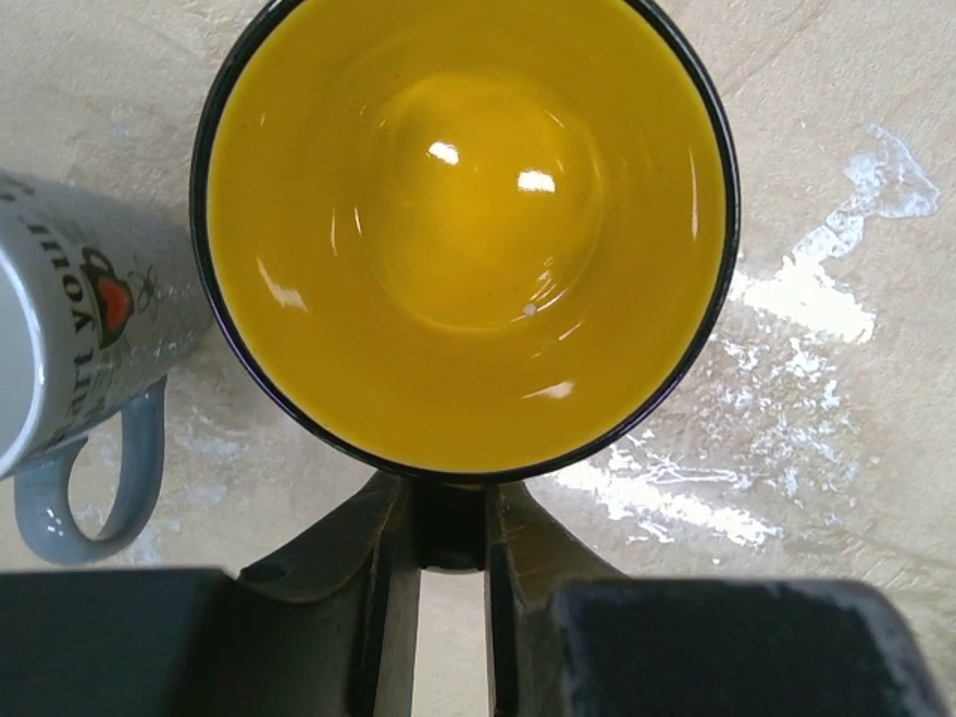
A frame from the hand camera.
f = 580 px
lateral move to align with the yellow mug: right 0.2 in
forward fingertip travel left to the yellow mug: 1.4 in
